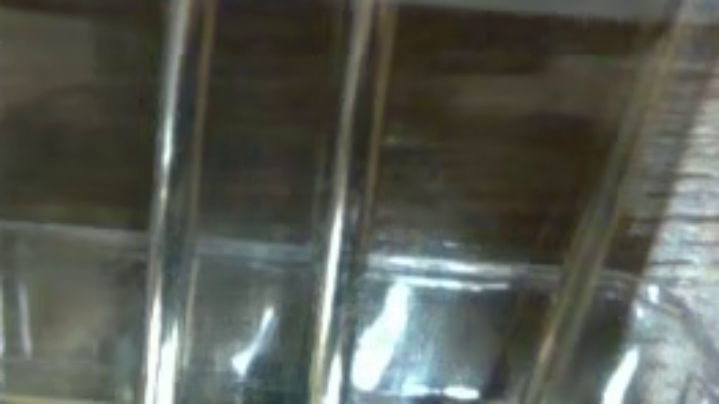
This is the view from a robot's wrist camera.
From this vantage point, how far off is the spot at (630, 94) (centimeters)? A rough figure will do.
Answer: 7
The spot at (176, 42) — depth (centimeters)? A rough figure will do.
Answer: 7
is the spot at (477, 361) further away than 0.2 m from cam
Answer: no
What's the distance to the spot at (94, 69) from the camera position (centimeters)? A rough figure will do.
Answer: 7
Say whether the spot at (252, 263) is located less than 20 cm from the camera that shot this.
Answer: yes
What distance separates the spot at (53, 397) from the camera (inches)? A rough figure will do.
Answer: 3
